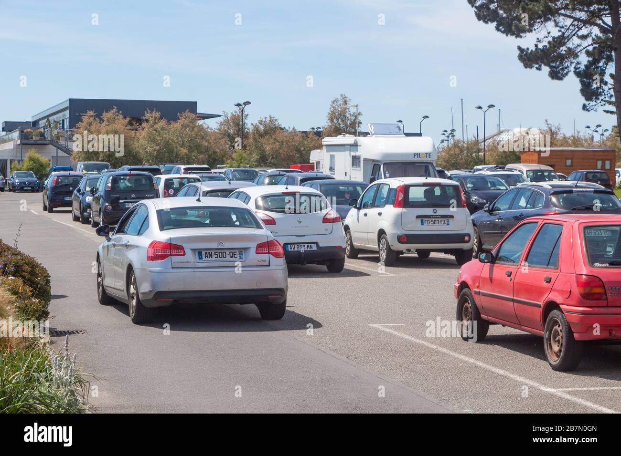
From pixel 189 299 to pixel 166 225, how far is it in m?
1.09

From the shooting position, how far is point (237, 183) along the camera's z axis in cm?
1989

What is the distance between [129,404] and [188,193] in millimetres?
15518

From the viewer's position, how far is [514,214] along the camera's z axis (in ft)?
60.1

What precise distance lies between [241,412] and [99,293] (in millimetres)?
6688

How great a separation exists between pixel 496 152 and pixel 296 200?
213 feet

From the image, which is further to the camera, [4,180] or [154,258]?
[4,180]

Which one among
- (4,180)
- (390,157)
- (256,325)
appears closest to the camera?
(256,325)

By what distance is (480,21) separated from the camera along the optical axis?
42906 mm

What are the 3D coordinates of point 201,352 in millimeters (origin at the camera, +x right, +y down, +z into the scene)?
(-1104, 1263, 9141)

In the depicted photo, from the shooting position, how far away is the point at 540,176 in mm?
43656

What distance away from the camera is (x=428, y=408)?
6871 millimetres

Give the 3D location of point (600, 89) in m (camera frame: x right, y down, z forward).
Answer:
(13.90, -6.62, 43.28)

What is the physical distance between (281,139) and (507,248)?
67607mm

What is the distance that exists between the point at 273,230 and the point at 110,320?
5253mm

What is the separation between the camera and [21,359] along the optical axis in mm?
7086

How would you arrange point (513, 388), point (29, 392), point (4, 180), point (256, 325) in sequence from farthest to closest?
point (4, 180)
point (256, 325)
point (513, 388)
point (29, 392)

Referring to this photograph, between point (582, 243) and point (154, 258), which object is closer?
point (582, 243)

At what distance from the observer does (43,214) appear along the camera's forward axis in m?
37.6

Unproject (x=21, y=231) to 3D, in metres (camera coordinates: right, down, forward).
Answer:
(-8.53, 0.11, 26.64)

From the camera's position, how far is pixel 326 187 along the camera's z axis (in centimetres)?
2197

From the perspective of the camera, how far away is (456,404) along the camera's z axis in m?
7.02

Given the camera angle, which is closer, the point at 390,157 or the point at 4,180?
the point at 390,157
